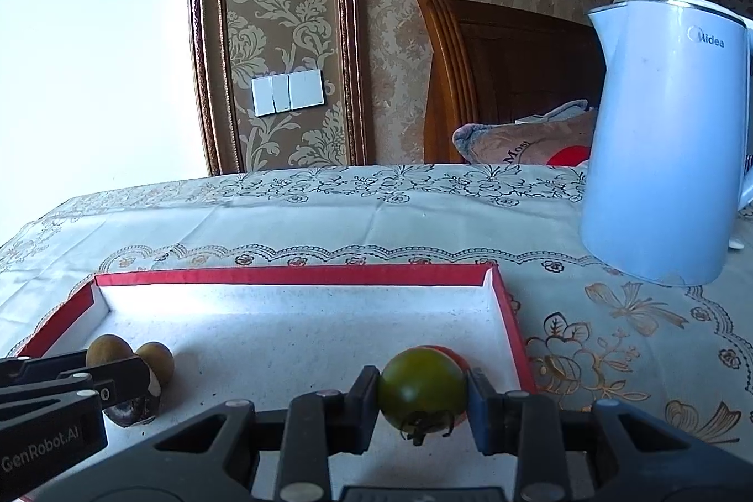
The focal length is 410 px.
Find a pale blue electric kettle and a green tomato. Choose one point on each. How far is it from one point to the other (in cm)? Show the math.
Pale blue electric kettle: at (666, 185), depth ≈ 27.4 cm
Green tomato: at (421, 395), depth ≈ 12.7 cm
Gap across the image ≈ 21.8 cm
Depth gap = 27.4 - 12.7 = 14.7 cm
Straight-line distance = √(gap across the image² + depth gap²) = √(21.8² + 14.7²) = 26.3 cm
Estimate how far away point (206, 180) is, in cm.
58.1
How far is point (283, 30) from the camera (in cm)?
79.4
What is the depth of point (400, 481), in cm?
16.6
